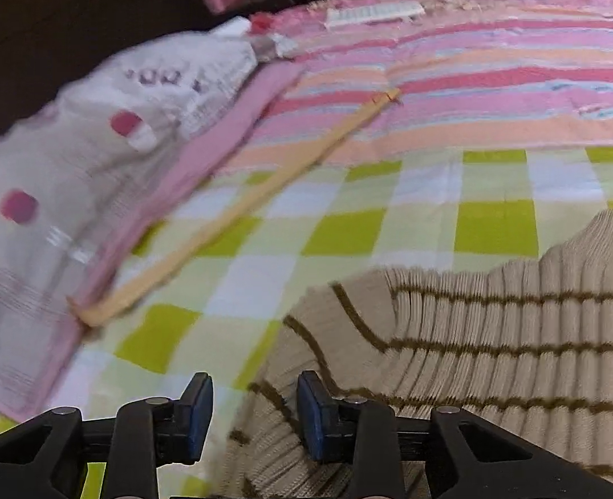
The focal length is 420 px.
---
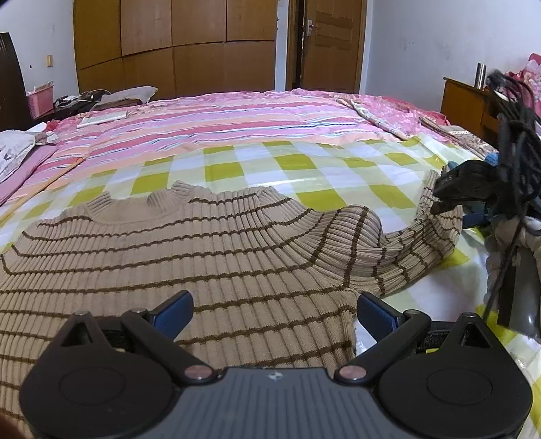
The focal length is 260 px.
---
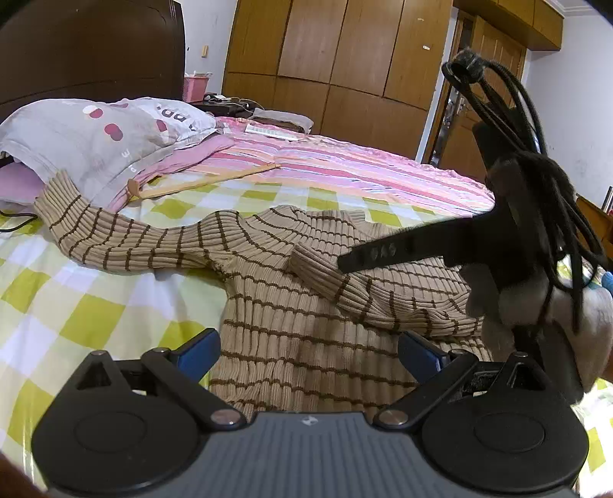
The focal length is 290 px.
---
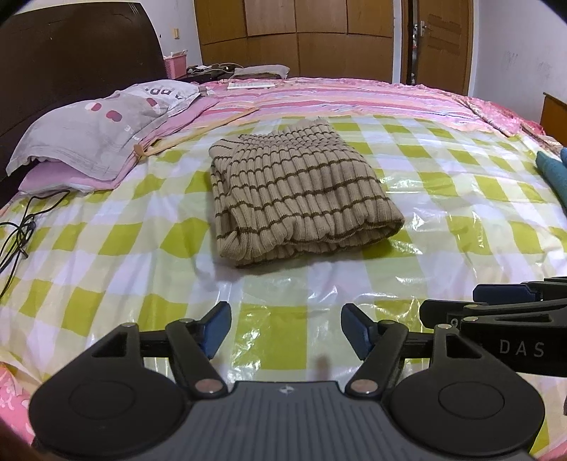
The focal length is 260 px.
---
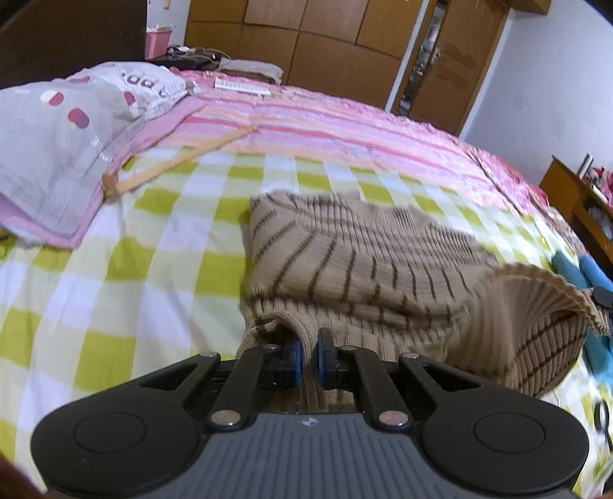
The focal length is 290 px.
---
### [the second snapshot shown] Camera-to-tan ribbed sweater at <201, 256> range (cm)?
Approximately 23.4 centimeters.

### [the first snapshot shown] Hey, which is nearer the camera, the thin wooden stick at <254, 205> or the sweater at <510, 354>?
The sweater, I think.

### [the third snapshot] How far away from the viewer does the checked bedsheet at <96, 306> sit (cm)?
The checked bedsheet at <96, 306> sits about 21.5 centimeters away.

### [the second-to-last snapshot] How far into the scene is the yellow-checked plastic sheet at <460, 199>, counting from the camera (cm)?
The depth is 30.4 centimeters.

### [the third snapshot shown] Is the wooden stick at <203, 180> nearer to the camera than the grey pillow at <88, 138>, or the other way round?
Pretty sure it's the grey pillow.

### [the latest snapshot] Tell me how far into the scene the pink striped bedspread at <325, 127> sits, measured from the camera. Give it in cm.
It's 72.7 centimeters away.

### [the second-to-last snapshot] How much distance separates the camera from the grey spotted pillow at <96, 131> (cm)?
Depth: 38.7 centimeters.

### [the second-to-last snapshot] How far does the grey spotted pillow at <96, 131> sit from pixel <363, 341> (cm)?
~56.4 centimeters

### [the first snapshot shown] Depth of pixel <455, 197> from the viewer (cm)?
Around 30.4 centimeters.

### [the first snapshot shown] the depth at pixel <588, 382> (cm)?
It's about 13.4 centimeters away.

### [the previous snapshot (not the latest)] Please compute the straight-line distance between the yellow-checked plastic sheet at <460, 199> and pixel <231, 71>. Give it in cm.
approx 160.8 centimeters

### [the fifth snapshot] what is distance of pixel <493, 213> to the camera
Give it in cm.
61.5 centimeters from the camera.

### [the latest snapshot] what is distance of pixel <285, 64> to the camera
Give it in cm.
About 173.7 centimeters from the camera.

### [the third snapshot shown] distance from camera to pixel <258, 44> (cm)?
Roughly 169.2 centimeters.

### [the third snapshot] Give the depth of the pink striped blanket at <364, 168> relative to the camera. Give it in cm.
Approximately 81.5 centimeters.

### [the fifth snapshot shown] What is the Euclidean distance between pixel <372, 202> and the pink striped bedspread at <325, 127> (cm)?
About 39.8 centimeters apart.

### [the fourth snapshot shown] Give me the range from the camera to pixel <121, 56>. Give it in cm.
Estimated at 75.5 centimeters.

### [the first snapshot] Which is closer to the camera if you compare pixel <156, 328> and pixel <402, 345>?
That would be pixel <402, 345>.

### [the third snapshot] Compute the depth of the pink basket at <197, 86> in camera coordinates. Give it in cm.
Depth: 117.3 centimeters.

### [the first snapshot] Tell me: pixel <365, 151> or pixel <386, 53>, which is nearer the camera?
Pixel <365, 151>, by the look of it.

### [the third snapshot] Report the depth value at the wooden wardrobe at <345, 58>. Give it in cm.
The depth is 174.3 centimeters.

